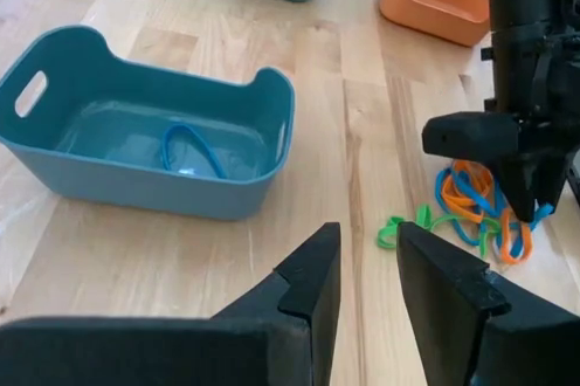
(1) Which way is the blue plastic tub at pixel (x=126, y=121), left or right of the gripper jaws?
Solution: Left!
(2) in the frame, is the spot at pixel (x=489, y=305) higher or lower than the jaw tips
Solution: The spot at pixel (x=489, y=305) is lower in the frame.
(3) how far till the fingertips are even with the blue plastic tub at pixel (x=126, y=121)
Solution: I'd say 17.2 centimeters.
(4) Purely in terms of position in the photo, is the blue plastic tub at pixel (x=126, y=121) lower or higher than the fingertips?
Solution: The blue plastic tub at pixel (x=126, y=121) is higher in the photo.
